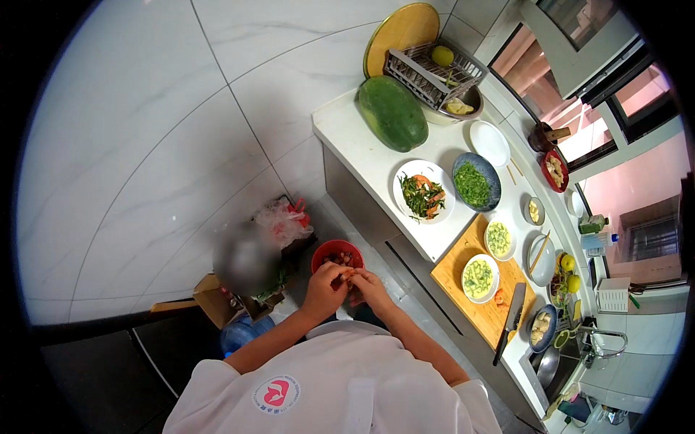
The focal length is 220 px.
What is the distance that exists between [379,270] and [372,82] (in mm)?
1206

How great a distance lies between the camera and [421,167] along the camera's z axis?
66.0 cm

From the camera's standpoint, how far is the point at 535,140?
62.1cm

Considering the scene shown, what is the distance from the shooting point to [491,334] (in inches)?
23.43

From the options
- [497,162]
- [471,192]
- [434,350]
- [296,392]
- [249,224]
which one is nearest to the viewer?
[296,392]

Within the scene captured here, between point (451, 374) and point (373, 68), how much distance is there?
846 millimetres

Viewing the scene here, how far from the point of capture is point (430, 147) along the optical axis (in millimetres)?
702

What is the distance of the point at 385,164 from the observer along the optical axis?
2.212 ft

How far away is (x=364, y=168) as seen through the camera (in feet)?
2.161

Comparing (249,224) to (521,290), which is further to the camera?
(249,224)

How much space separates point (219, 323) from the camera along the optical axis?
1044mm

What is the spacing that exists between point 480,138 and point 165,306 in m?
1.453

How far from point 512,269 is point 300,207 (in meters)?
0.913

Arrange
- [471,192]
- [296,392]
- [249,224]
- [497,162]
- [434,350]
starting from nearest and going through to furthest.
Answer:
[296,392]
[434,350]
[471,192]
[497,162]
[249,224]

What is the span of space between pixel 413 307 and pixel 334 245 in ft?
2.469

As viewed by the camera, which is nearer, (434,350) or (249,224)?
(434,350)

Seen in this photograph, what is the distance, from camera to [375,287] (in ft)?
1.476

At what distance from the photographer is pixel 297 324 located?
0.396 metres

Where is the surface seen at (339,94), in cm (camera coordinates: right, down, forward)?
(-6.0, -43.8, 63.7)

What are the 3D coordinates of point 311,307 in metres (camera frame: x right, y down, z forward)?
(-0.093, 0.162, 0.420)

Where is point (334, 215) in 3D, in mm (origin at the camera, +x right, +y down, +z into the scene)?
(-163, -87, 1574)

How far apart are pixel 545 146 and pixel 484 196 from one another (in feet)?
1.269
